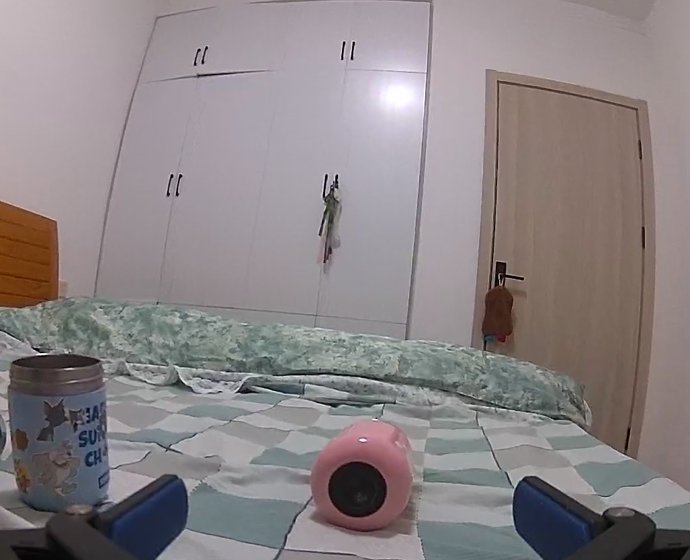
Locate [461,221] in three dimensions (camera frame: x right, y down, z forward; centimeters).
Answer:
(54.7, -28.5, 232.7)

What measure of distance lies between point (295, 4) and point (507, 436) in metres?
2.733

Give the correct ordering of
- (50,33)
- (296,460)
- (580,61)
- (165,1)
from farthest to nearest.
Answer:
(165,1) → (580,61) → (50,33) → (296,460)

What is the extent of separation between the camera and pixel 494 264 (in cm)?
227.6

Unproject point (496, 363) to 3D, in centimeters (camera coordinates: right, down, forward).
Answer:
(37.6, 20.1, 119.2)

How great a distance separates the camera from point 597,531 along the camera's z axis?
8.1 cm

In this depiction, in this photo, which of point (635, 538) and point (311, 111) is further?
point (311, 111)

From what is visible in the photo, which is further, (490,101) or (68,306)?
(490,101)

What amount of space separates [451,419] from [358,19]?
2.387 meters

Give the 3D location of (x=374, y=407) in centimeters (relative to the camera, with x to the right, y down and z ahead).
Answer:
(6.1, 26.1, 100.1)

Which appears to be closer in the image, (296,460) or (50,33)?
(296,460)

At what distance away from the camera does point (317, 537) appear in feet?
1.050

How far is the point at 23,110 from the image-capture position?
6.008 ft

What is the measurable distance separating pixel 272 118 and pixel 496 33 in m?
1.316

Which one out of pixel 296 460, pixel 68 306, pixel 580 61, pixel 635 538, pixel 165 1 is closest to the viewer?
pixel 635 538

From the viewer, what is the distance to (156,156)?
260.5 centimetres

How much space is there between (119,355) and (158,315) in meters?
0.220

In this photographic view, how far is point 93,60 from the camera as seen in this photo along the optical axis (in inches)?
89.31

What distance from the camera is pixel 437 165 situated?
238.3cm

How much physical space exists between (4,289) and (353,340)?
1.540 metres

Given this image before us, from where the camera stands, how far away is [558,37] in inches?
95.06

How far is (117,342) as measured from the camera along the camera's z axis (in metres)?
1.243

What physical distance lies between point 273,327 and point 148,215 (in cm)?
161.3
